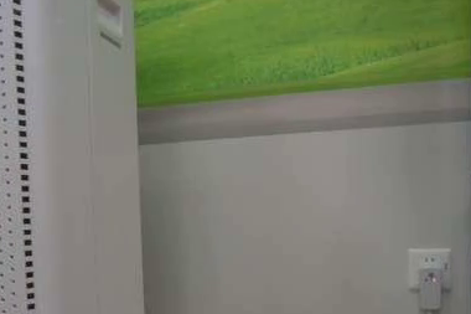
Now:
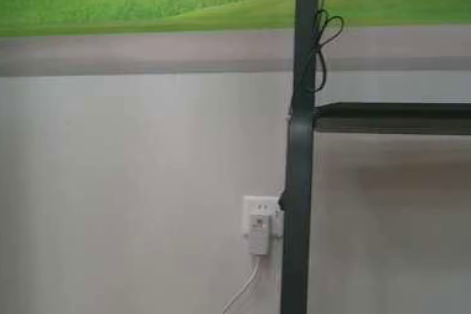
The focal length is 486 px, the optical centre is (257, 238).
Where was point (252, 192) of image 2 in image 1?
[421, 245]
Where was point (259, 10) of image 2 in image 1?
[419, 63]
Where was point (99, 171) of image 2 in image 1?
[255, 231]
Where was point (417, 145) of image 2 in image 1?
out of view
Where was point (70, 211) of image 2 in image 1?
[225, 272]
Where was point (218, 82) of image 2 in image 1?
[378, 136]
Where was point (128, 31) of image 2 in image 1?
[283, 93]
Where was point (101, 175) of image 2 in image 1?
[257, 234]
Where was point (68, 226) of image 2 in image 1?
[223, 287]
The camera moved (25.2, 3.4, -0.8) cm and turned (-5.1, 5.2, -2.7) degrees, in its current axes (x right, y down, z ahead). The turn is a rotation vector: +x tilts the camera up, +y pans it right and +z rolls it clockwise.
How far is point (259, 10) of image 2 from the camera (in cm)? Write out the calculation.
In image 1: (419, 63)
Lens distortion: small
Without the rotation = (419, 63) rotated by (5.1, -5.2, 2.7) degrees = (385, 25)
Parallax in x = 385 - 259 = 126 px
Pixels from centre = 385 - 257 = 128 px
Depth = (focal length * move right - pixels from centre * move ahead) / parallax = (486 * 25.2 - 128 * (-0.8)) / 126 = (12247.2 - (-102.4)) / 126 = 12349.6 / 126 = 98.0 cm
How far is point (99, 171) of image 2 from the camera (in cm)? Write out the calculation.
In image 1: (255, 231)
Lens distortion: small
Without the rotation = (255, 231) rotated by (5.1, -5.2, 2.7) degrees = (212, 186)
Parallax in x = 212 - 99 = 113 px
Pixels from centre = 212 - 257 = -45 px
Depth = (focal length * move right - pixels from centre * move ahead) / parallax = (486 * 25.2 - (-45) * (-0.8)) / 113 = (12247.2 - 36) / 113 = 12211.2 / 113 = 108.1 cm
